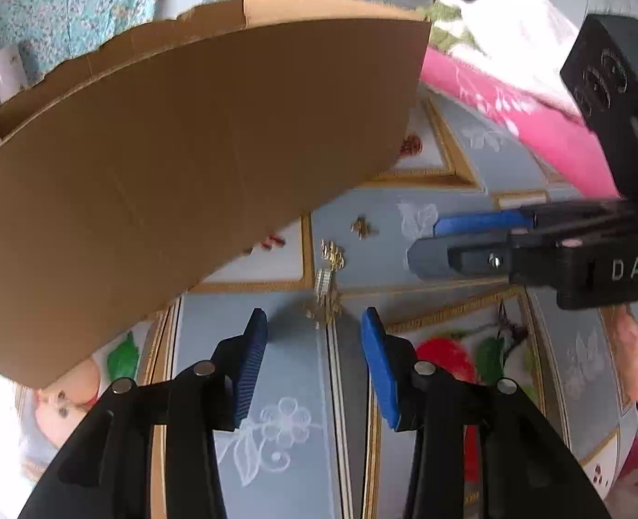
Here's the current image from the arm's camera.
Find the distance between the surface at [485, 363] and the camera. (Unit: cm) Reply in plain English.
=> Depth: 12 centimeters.
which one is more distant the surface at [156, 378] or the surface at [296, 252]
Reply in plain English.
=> The surface at [296, 252], by depth.
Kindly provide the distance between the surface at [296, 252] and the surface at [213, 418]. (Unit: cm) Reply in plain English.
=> Around 10 centimeters.
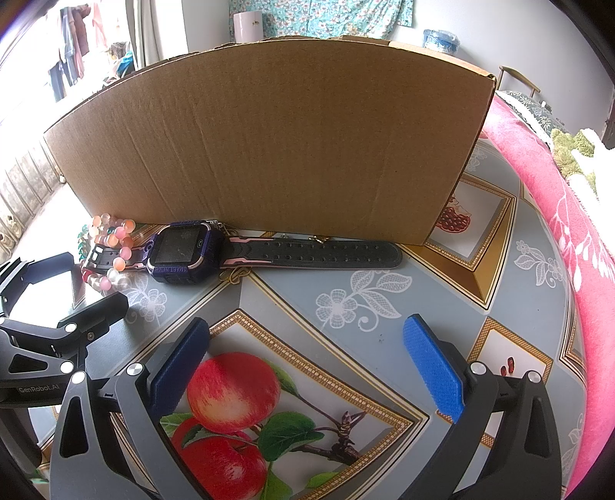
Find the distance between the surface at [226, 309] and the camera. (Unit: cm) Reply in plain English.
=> Depth: 14 centimeters.
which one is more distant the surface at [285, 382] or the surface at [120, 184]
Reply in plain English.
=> The surface at [120, 184], by depth.
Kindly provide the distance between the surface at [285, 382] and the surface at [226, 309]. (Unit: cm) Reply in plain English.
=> Around 6 centimeters.
